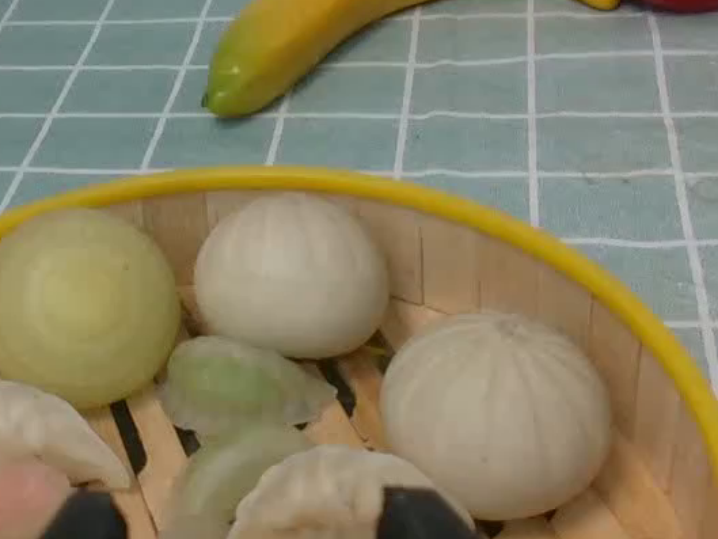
> The surface at x=371, y=383 is how far from the camera (inches)? Answer in JSON.
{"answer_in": 13.5}
> What's the depth to the surface at x=479, y=321 (inches)? Answer in JSON.
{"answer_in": 11.9}
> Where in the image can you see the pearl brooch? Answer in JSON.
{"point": null}
> How far is the surface at x=660, y=31 away from the steamer at pixel x=192, y=422 (inches)? Answer in JSON.
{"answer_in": 10.8}
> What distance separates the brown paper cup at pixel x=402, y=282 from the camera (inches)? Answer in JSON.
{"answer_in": null}
